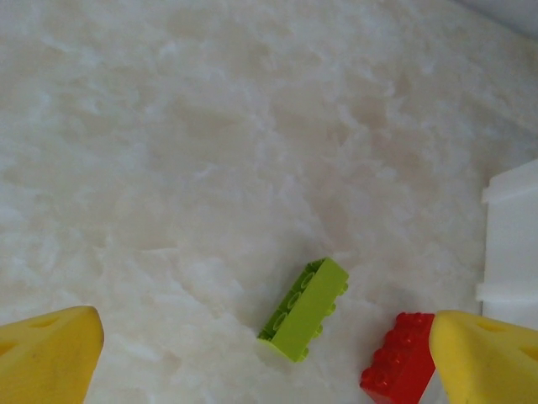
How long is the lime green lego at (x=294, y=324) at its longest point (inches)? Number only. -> 2.5
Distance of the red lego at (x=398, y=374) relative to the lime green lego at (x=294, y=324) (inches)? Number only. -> 2.9
